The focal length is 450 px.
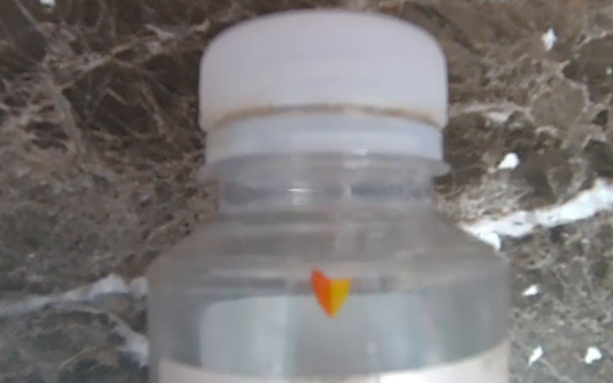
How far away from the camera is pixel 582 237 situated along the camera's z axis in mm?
115

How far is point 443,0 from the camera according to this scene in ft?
0.381

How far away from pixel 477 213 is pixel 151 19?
0.293 feet

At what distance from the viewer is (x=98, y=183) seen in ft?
0.350

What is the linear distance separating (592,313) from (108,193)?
0.126 m

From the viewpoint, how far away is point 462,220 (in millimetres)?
112

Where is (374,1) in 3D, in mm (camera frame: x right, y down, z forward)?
(17, -42, 115)

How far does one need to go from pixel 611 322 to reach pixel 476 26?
81mm

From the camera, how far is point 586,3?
0.391 ft

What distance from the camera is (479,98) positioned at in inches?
4.53

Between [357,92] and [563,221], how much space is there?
0.085 metres

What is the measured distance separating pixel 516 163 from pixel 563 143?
1.4 centimetres

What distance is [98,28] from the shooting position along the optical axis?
4.30 inches

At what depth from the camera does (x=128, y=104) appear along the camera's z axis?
4.27 inches

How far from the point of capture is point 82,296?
0.104 m

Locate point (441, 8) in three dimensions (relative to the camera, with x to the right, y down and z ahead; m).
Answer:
(0.034, -0.042, 0.116)

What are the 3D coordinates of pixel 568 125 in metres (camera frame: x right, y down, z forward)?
(0.069, -0.016, 0.116)
